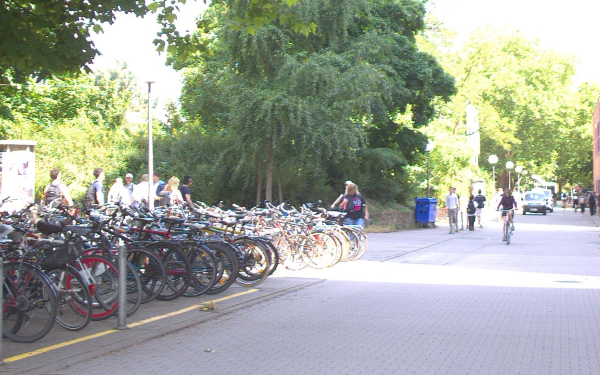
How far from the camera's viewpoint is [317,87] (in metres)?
42.6

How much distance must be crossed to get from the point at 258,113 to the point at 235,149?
2345mm

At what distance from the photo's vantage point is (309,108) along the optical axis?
4160 centimetres

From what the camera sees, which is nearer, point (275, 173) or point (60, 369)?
point (60, 369)

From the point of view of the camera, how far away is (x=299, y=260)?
22649mm

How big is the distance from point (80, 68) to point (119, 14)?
26.0 inches

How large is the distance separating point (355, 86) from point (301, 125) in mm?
2608

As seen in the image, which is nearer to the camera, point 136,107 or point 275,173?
point 275,173

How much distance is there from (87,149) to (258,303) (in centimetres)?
2706

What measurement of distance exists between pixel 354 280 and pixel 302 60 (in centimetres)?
2131

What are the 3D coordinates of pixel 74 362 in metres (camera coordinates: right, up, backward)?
(-1.81, -1.40, -10.85)

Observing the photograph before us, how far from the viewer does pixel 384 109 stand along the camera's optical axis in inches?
2011

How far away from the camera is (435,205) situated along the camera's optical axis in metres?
60.0

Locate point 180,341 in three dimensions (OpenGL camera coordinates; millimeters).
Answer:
(-1112, -1432, -12583)

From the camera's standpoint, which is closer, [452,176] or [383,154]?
[383,154]

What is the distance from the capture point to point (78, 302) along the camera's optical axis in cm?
1280

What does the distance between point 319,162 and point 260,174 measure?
3904mm

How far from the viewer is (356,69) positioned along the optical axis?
46531 millimetres

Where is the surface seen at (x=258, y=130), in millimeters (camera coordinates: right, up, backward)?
(-1339, 1831, -43298)

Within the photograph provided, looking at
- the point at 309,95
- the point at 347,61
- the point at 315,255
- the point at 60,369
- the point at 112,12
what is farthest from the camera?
the point at 347,61

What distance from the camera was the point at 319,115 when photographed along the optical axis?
41.9 metres

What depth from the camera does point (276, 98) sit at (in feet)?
138

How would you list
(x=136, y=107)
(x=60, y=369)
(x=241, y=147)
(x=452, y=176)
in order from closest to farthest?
(x=60, y=369), (x=241, y=147), (x=136, y=107), (x=452, y=176)
